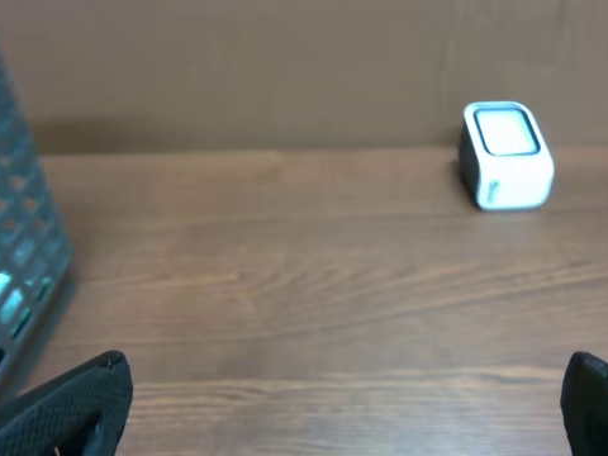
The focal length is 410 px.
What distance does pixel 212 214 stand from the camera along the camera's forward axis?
0.52m

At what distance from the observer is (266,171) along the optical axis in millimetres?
589

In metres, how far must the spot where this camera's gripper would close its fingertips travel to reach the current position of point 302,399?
0.26

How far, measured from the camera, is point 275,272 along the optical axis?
0.44 metres

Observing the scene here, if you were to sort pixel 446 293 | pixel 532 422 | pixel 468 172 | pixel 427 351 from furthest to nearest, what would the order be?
pixel 468 172 > pixel 446 293 > pixel 427 351 > pixel 532 422

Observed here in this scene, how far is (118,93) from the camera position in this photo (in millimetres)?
614

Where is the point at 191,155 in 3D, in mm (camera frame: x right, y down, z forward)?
(-166, -109, 632)

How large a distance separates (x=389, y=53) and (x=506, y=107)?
170 millimetres

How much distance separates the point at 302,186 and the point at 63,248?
279 millimetres

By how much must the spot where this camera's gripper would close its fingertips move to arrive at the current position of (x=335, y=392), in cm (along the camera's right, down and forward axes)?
(1.8, 9.9, 23.7)

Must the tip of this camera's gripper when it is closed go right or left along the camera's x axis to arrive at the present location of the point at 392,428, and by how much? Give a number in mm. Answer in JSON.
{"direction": "right", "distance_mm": 60}

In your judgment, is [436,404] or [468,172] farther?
[468,172]

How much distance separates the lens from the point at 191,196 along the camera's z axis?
55.1 centimetres

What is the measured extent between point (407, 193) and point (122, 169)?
0.41 meters

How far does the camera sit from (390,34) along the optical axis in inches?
20.97

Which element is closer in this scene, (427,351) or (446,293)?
(427,351)

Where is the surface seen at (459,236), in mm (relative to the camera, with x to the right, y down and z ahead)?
(181, 10, 464)

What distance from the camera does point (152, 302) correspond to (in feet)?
1.37

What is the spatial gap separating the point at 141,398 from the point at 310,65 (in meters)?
0.45

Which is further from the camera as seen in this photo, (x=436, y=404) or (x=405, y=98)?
(x=405, y=98)

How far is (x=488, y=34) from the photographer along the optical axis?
0.52 metres

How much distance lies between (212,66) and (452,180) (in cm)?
36.7

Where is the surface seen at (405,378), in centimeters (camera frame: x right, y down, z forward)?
(8.5, 12.5, 33.6)

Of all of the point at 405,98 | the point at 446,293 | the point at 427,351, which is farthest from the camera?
the point at 405,98

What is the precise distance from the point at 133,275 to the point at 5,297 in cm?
13.4

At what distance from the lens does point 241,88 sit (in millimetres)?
596

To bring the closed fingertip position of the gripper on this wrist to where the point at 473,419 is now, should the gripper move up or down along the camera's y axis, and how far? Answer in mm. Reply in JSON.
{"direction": "down", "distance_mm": 115}
